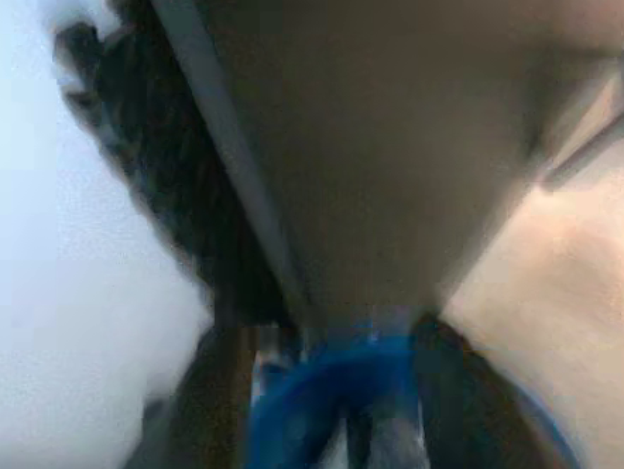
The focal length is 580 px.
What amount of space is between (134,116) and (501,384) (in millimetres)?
387

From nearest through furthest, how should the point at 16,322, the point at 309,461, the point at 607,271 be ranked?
the point at 16,322 < the point at 309,461 < the point at 607,271

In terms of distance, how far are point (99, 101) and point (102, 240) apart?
129mm

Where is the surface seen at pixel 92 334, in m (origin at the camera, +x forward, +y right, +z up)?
(0.524, -0.204, -0.092)

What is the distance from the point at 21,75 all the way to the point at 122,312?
0.251 m

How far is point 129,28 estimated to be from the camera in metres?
0.386

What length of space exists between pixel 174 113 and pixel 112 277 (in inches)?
6.58

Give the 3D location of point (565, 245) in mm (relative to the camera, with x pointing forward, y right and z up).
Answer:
(891, 385, -16)

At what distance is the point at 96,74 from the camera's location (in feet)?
1.280

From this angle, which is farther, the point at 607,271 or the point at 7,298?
the point at 607,271

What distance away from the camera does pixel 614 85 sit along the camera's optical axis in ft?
3.379

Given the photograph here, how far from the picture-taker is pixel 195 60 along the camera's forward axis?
313mm

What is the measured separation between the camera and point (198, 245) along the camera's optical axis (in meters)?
0.546

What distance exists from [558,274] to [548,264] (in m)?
0.020

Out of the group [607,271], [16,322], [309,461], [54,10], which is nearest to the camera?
[54,10]

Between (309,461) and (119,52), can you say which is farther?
(309,461)

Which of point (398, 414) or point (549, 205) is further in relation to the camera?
point (549, 205)

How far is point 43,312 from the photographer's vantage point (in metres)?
0.470

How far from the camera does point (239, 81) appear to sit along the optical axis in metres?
0.316

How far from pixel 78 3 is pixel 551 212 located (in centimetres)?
77.4

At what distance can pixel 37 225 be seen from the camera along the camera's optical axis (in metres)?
0.425

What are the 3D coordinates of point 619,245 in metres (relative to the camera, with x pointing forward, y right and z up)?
(0.881, 0.460, -0.016)

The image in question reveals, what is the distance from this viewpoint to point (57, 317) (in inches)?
19.00
